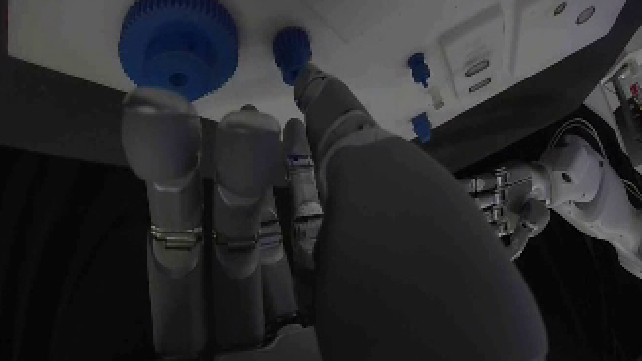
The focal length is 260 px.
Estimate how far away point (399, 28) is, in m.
0.16
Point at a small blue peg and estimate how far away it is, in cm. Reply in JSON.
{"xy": [291, 50], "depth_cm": 13.4}
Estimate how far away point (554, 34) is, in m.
0.20
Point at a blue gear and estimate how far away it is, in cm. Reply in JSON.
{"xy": [181, 40], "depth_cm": 9.9}
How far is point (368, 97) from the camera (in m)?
0.23
